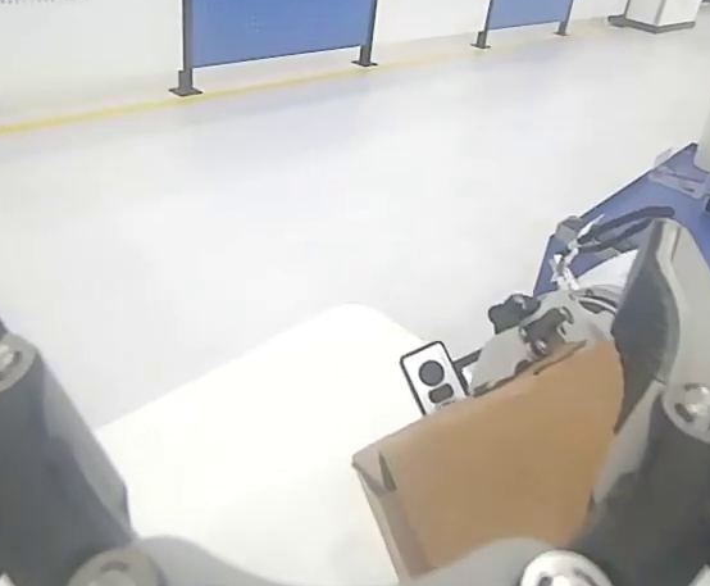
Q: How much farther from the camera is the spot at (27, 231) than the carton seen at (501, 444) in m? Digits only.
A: 1.85
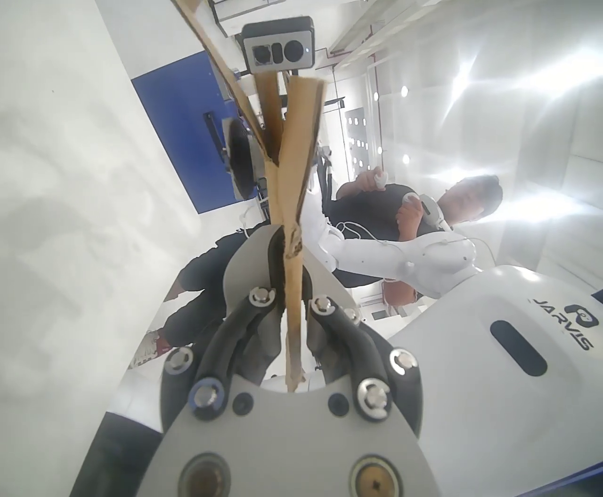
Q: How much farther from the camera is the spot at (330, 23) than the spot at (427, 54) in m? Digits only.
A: 0.76
